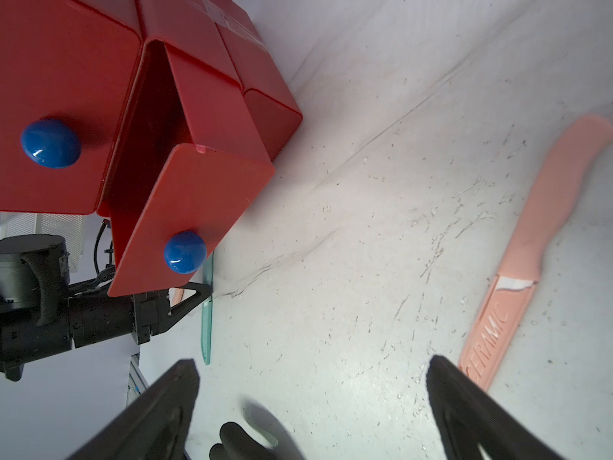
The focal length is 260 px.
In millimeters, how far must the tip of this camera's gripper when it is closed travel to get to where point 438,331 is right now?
125

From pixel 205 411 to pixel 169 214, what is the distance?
35.1 centimetres

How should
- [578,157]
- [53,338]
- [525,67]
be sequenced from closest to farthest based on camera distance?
1. [578,157]
2. [525,67]
3. [53,338]

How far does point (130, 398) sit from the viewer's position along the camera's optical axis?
0.656 metres

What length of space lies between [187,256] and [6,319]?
0.684 ft

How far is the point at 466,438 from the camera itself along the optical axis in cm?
7.8

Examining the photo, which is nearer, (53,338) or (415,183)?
(415,183)

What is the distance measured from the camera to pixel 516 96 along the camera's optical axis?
155mm

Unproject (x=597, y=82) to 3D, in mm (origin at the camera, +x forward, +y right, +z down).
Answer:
(132, 153, -72)

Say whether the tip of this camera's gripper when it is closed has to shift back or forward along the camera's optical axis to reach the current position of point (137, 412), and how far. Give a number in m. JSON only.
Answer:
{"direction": "back", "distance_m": 0.026}

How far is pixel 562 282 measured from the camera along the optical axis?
0.458 feet

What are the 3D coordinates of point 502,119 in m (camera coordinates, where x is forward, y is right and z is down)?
(0.159, 0.123, -0.065)

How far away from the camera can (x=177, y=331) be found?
1.582ft

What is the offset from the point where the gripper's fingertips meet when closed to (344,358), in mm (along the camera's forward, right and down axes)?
(136, 33, 58)

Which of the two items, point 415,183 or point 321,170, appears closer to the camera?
point 415,183

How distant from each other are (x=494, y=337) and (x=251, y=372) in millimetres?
269

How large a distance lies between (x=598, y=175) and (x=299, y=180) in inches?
8.59

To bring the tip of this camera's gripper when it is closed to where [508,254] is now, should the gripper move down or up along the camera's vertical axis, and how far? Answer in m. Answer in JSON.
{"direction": "up", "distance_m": 0.036}

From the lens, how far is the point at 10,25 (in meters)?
0.136

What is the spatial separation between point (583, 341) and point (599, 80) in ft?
0.416

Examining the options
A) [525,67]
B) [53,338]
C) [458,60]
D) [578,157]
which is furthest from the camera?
[53,338]

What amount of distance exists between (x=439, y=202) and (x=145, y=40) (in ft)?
0.731

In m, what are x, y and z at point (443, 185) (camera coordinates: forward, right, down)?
(0.181, 0.097, -0.029)

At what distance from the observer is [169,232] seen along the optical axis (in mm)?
194

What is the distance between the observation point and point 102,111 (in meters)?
0.189

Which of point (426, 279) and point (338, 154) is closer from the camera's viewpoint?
point (426, 279)

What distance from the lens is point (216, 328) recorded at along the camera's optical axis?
0.387 meters
